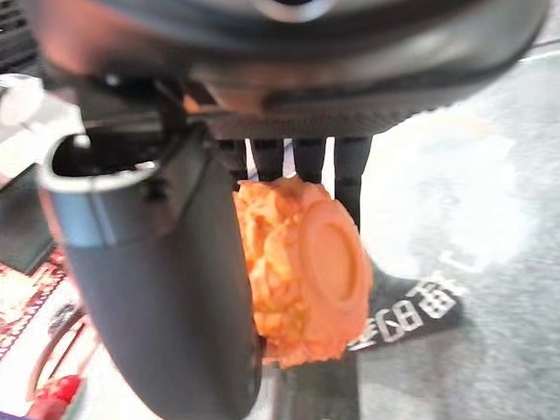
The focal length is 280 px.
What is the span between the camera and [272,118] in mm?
67

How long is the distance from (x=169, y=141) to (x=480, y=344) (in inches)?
5.96

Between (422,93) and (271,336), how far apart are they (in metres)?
0.074

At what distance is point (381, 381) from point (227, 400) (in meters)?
0.109

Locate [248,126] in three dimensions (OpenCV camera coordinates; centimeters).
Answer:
(-0.8, -2.2, 7.3)

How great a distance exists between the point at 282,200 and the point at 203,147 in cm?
4.9

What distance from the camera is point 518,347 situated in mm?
115

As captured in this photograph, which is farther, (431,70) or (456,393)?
(456,393)

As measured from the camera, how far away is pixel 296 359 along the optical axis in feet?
0.286

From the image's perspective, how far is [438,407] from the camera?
0.383 ft

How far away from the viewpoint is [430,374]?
126 mm

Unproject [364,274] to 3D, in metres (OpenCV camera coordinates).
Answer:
(0.031, 0.024, 0.101)

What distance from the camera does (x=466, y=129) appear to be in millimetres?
218

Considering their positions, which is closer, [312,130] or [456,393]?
[312,130]

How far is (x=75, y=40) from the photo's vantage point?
0.040 m

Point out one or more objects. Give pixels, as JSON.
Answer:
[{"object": "pineapple", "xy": [305, 267]}]

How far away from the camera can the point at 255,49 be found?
4.7 cm

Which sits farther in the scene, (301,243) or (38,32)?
(301,243)
